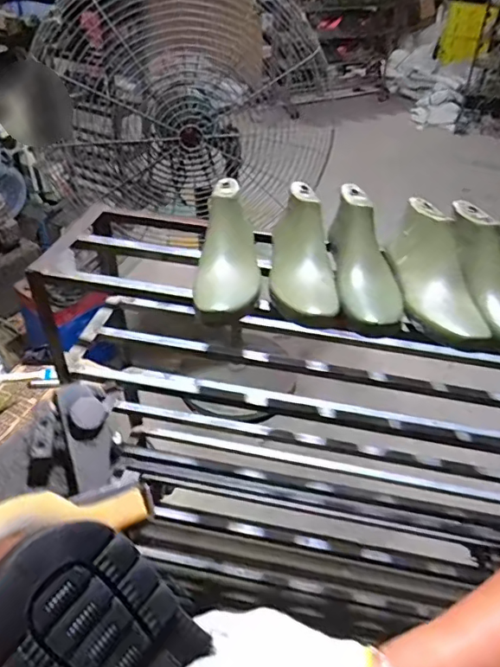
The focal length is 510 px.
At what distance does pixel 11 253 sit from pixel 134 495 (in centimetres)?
189.8

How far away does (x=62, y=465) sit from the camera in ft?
1.468

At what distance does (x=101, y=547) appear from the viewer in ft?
1.048

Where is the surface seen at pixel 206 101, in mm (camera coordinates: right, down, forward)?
(-109, -579, 1242)

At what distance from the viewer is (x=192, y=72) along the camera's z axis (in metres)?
1.193

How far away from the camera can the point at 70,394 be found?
1.530 feet

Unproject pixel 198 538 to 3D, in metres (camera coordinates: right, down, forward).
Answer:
(-0.137, 0.550, 1.441)

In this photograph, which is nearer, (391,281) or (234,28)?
(391,281)

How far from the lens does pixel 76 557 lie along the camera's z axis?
1.016 ft

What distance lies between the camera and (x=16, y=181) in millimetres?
2194

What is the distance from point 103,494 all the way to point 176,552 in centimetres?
107.3

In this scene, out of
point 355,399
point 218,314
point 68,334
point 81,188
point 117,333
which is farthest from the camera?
point 81,188

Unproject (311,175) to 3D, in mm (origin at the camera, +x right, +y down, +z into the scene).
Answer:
(171, -438, 1383)

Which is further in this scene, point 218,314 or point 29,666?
point 218,314

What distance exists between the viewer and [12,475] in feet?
1.431

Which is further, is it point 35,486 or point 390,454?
point 390,454

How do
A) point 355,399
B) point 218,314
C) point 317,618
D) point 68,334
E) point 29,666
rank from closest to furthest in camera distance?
point 29,666 < point 218,314 < point 355,399 < point 317,618 < point 68,334

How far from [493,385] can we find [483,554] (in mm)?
679

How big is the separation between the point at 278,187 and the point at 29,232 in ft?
4.029

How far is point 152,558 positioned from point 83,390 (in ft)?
3.279

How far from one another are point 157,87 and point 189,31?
15.3 cm

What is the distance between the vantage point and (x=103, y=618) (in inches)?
12.40

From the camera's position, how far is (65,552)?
0.307 metres
